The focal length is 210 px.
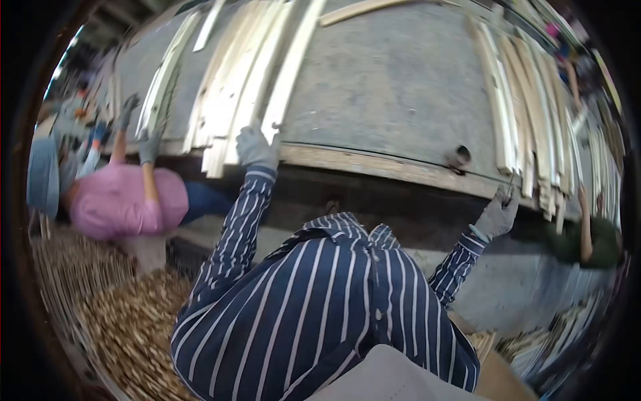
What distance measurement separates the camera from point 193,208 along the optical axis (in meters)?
0.945

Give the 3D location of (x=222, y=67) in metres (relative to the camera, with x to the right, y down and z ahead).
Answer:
(-0.342, -0.455, 0.524)

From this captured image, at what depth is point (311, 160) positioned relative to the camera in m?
0.551

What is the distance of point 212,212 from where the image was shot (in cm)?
101.8

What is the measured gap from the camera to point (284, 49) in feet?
1.752

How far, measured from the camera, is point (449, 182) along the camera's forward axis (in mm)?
515

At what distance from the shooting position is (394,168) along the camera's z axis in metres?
0.528

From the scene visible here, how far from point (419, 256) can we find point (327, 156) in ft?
3.615

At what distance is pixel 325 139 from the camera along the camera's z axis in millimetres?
542

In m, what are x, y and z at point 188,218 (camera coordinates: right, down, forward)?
(-0.739, 0.093, 0.956)

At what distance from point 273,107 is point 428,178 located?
482mm

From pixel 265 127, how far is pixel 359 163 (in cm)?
27.3

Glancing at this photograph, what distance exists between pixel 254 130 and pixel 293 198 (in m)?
0.965

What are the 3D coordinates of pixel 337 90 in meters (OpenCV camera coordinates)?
(0.042, -0.321, 0.534)

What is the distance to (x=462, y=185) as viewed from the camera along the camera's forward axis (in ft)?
1.682

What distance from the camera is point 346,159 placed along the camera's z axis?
539 millimetres

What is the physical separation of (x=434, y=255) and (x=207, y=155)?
1.437 meters
